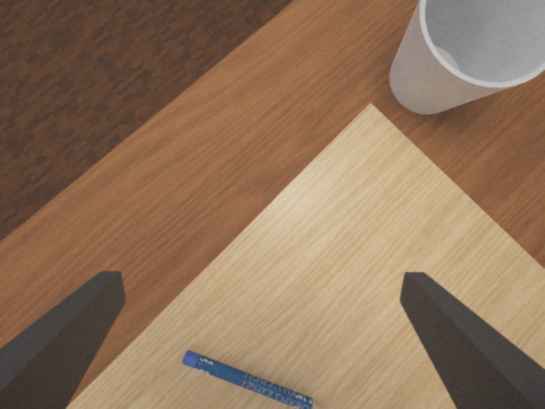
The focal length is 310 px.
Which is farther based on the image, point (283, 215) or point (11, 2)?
point (11, 2)

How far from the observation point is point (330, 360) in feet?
0.781

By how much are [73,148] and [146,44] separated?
38.9 cm

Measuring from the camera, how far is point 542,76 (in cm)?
26.1

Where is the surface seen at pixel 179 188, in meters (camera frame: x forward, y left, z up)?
(0.246, 0.073, 0.012)

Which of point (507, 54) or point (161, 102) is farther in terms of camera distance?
point (161, 102)

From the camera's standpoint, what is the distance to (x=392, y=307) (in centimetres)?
24.2

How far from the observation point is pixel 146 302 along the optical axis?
0.238 m

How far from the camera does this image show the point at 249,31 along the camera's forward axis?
38.56 inches

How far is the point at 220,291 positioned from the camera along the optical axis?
0.787 ft

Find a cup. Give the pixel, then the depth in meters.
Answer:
(470,48), 0.241 meters

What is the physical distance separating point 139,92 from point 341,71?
34.26 inches

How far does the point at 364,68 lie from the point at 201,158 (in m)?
0.152

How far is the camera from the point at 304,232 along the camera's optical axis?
245 mm

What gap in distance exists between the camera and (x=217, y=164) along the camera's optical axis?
0.248m

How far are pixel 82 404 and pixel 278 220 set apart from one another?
0.199 meters

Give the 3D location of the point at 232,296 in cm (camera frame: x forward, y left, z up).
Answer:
(24.0, 3.1, -7.0)

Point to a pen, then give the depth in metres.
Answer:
(249,381), 0.226 metres
